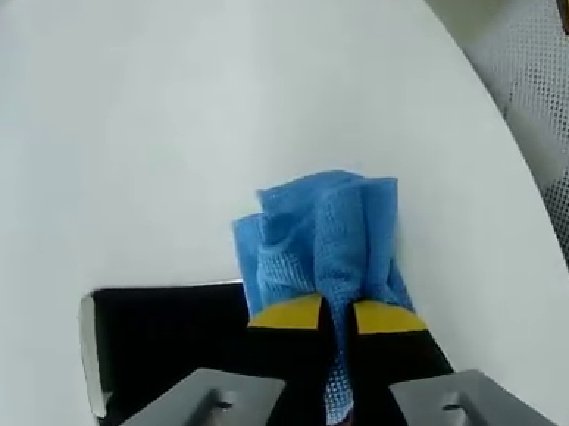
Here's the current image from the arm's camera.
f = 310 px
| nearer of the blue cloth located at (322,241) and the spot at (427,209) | The blue cloth located at (322,241) |
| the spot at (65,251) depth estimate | 16 cm |
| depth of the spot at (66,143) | 19 cm |
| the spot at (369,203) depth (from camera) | 12 cm |
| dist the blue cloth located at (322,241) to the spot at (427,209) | 7 cm |
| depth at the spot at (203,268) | 15 cm |
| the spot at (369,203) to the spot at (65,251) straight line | 18 cm |
